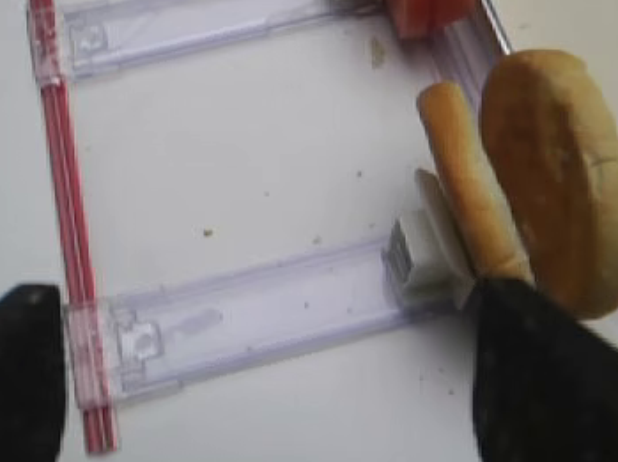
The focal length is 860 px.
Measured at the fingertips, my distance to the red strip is 21 cm.
